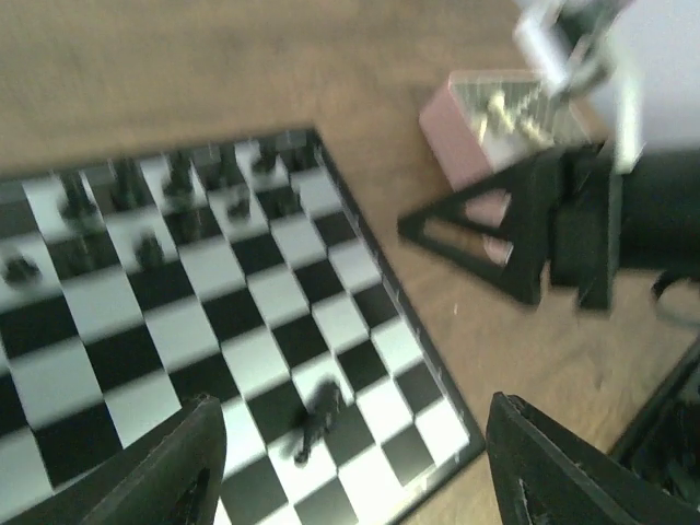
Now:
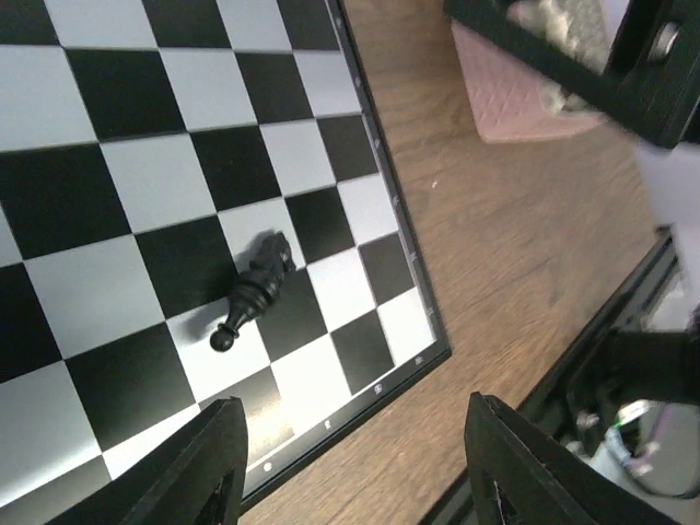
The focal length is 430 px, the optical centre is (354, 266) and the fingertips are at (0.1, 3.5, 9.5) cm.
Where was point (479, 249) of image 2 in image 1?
[508, 353]
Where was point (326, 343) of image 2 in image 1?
[377, 452]
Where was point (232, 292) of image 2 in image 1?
[304, 426]
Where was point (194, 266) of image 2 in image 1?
[280, 412]
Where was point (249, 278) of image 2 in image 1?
[313, 416]
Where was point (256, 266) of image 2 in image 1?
[318, 406]
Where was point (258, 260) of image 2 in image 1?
[319, 402]
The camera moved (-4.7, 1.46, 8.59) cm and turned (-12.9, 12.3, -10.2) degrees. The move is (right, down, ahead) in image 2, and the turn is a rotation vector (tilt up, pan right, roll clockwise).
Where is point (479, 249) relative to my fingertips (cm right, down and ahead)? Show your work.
In image 1: (508, 353)
Lens distortion: small
Without the rotation = (508, 353) rotated by (12.9, -12.3, 10.2) degrees = (400, 269)
Shift in x = 400 - 479 = -79 px
Pixels from centre = 400 - 354 = 46 px
Depth = (focal length * move right - pixels from centre * move ahead) / shift = (430 * (-4.7) - 46 * 8.59) / (-79) = (-2021 - 395.14) / (-79) = -2416.14 / (-79) = 30.6 cm
Right of the camera = (x - centre x) * depth / focal length = (479 - 354) * 30.6 / 430 = 8.9 cm
Down from the camera = (y - centre y) * depth / focal length = (249 - 266) * 30.6 / 430 = -1.2 cm
Offset = (right, down, depth) - fingertips = (8.9, -1.2, 30.6) - (0.1, 3.5, 9.5) = (8.8, -4.7, 21.1) cm
Is that point where the fingertips would close? no
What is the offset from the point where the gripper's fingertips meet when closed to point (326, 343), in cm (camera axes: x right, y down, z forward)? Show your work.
In image 1: (377, 452)
Lens distortion: small
Without the rotation = (377, 452) rotated by (12.9, -12.3, 10.2) degrees = (262, 341)
Shift in x = 262 - 326 = -64 px
Pixels from centre = 262 - 354 = -92 px
Depth = (focal length * move right - pixels from centre * move ahead) / shift = (430 * (-4.7) - (-92) * 8.59) / (-64) = (-2021 - (-790.28)) / (-64) = -1230.72 / (-64) = 19.2 cm
Right of the camera = (x - centre x) * depth / focal length = (326 - 354) * 19.2 / 430 = -1.3 cm
Down from the camera = (y - centre y) * depth / focal length = (343 - 266) * 19.2 / 430 = 3.4 cm
Offset = (right, down, depth) - fingertips = (-1.3, 3.4, 19.2) - (0.1, 3.5, 9.5) = (-1.4, -0.1, 9.7) cm
Is that point where the fingertips would close? no
